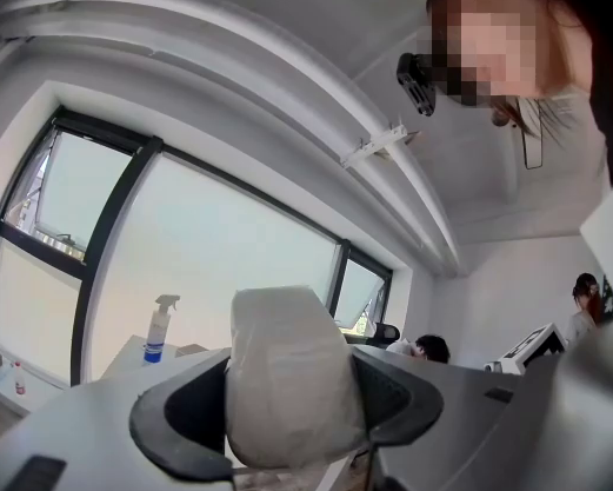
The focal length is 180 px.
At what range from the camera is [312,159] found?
3.766 feet

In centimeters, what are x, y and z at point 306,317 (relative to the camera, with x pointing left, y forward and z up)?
(0.0, 10.0, -4.3)

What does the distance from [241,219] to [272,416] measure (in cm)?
122.5

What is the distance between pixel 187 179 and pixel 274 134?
2.064ft

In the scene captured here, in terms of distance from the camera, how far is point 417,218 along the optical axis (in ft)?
4.456

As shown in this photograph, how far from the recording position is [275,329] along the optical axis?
92 mm

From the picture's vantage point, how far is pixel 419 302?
76.04 inches

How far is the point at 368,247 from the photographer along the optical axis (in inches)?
65.61

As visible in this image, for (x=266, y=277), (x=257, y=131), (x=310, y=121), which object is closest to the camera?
(x=310, y=121)

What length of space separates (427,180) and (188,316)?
1757mm

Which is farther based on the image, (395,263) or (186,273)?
(395,263)

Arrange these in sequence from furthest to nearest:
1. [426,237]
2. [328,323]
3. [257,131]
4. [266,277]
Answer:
1. [426,237]
2. [266,277]
3. [257,131]
4. [328,323]

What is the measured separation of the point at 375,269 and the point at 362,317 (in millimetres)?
605

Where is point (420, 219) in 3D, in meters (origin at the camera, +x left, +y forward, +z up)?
(-0.967, 1.386, 0.231)

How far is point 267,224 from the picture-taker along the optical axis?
1290 mm

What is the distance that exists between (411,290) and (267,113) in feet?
6.737

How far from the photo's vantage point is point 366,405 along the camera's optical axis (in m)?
0.070

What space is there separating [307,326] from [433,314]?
9.543 feet

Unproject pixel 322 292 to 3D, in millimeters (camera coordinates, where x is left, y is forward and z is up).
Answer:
(-147, 1506, -408)

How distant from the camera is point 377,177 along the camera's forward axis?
3.573 feet

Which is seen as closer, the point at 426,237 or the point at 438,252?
the point at 426,237

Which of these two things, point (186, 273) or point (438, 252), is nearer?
point (186, 273)

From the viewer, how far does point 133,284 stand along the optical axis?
2.380ft
